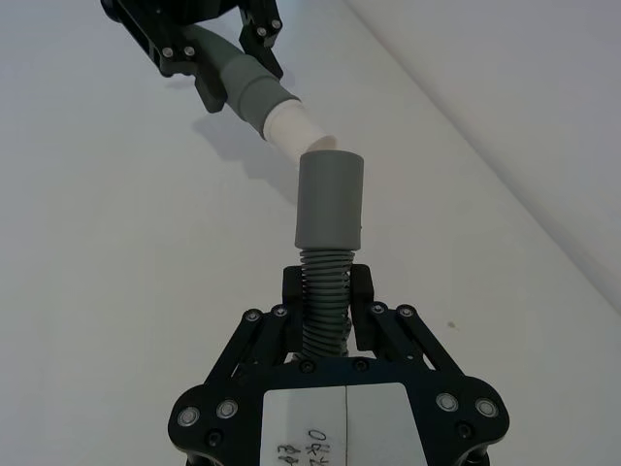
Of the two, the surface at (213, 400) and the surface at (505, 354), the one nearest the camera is the surface at (213, 400).
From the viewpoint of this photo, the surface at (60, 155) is 0.296 metres away.
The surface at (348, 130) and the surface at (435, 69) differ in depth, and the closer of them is the surface at (348, 130).
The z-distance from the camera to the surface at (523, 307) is 0.267 metres.
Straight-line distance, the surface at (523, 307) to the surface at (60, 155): 0.366 metres.
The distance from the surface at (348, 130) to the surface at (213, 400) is 0.302 metres.
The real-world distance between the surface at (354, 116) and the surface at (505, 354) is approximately 0.253 metres.
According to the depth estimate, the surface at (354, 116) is 0.382 metres from the camera.
